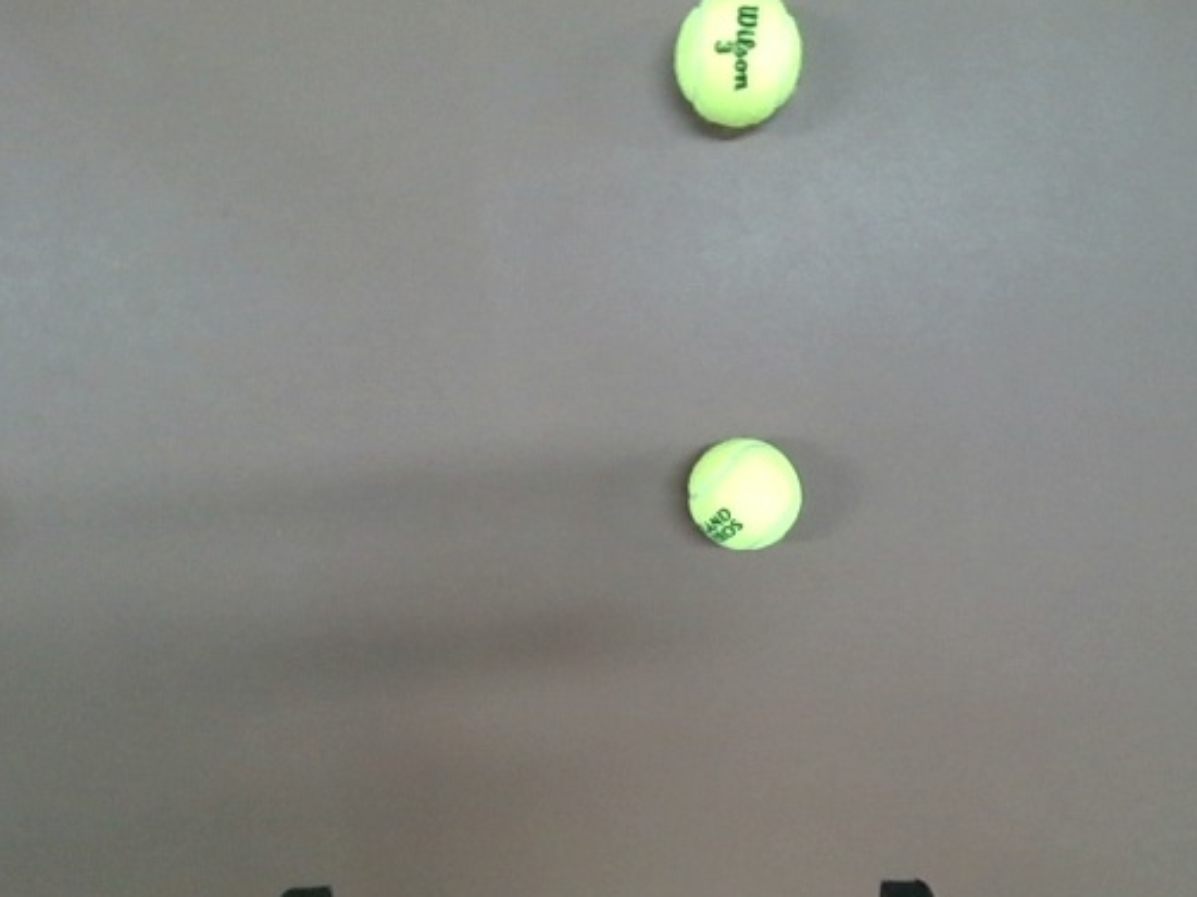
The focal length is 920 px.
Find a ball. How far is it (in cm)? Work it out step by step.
Pixel: (741, 41)
Edges: (674, 58), (800, 58)
Span in the image = 800 − 674 = 126 px
True span ≈ 6.7 cm
Distance = focal length × true span ÷ span in the image = 920 × 6.7 ÷ 126 = 48.9 cm
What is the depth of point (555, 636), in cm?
62.4
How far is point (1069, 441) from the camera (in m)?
0.582
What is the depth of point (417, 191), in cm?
55.5
